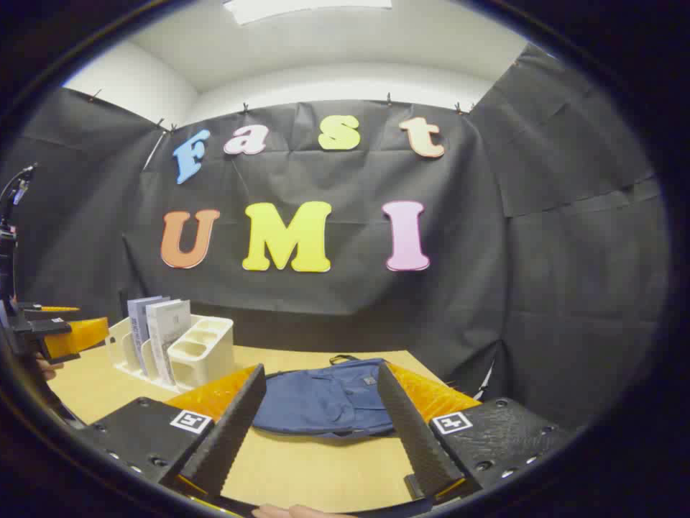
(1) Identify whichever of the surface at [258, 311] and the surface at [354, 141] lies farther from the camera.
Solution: The surface at [354, 141]
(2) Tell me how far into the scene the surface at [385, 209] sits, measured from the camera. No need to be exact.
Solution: 891mm
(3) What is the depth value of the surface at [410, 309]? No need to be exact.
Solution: 871mm
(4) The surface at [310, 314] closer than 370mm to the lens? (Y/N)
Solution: N
